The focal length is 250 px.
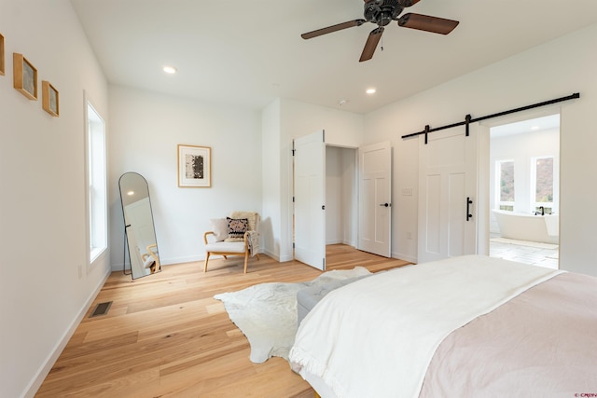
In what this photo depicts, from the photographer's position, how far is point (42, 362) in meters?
1.55

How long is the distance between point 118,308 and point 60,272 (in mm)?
875

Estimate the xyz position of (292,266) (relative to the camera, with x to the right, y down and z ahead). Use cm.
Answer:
(-10, 107, 398)

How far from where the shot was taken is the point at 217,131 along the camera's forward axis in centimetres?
446

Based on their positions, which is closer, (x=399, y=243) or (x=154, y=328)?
(x=154, y=328)

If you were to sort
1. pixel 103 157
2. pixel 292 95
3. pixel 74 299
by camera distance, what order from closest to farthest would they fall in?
pixel 74 299
pixel 103 157
pixel 292 95

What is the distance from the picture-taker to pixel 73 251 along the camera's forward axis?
6.91ft

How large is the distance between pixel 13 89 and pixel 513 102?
176 inches

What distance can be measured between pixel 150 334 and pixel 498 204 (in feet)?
29.1

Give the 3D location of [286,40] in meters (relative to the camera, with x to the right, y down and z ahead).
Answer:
(-0.12, -1.69, 2.66)

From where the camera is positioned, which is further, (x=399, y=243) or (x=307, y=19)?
(x=399, y=243)

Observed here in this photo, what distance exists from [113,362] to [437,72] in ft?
14.9

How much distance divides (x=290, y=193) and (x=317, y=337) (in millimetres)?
3228

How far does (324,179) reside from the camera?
3.72m

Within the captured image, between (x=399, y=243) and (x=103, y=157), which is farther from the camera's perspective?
(x=399, y=243)

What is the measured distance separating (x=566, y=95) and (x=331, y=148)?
3762mm

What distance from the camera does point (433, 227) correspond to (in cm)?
386

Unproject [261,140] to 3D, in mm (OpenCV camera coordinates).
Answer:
(-717, -1143, 4852)

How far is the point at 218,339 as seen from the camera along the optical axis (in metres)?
1.98

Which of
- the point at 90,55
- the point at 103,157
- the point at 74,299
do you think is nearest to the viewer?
the point at 74,299

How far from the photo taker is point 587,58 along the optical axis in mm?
2486

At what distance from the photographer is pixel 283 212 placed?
427cm

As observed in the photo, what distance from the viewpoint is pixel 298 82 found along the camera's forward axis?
3641mm
